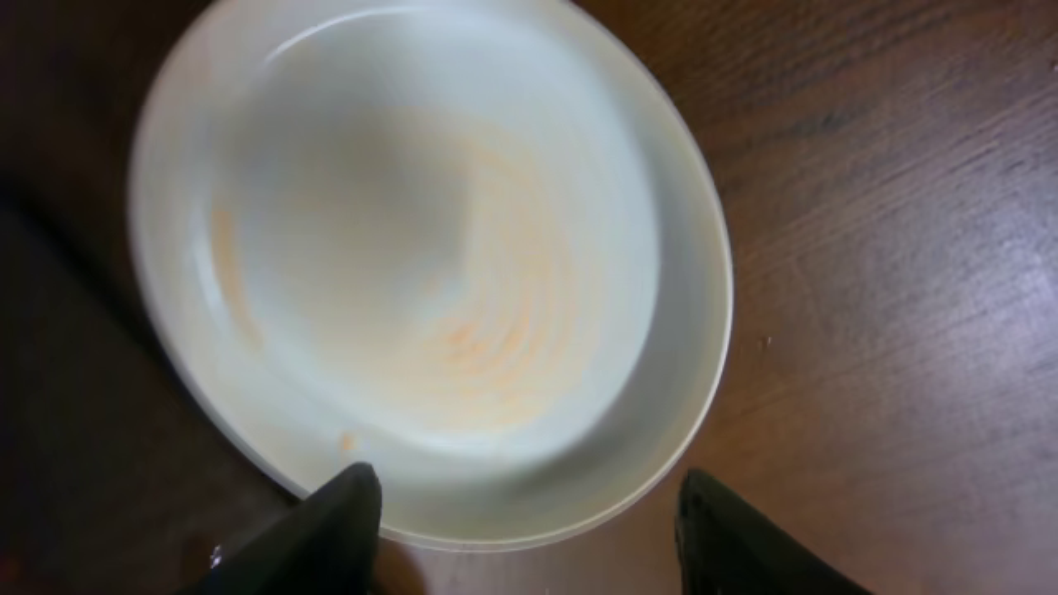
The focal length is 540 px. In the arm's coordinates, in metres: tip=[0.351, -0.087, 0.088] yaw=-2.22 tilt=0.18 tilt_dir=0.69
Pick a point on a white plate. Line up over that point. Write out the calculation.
White plate: at (432, 237)
Going straight down, the gripper lands at: (573, 292)
Error right in the picture ≈ -0.048 m
Error up in the picture ≈ 0.017 m
Picture right, in the arm's axes = (cos(yaw), sin(yaw)) = (cos(-2.22), sin(-2.22)) = (-0.605, -0.797)
Picture up, in the arm's axes = (-sin(yaw), cos(yaw)) = (0.797, -0.605)
Move = error right × picture right + error up × picture up = -0.048 × (-0.605, -0.797) + 0.017 × (0.797, -0.605) = (0.043, 0.028) m
Target = tip + move = (0.351, -0.087) + (0.043, 0.028) = (0.394, -0.059) m
Length of the move = √(0.043² + 0.028²) = 0.051 m
Lined up to begin with (within 0.02 m)? 0.051 ≥ 0.02, so no
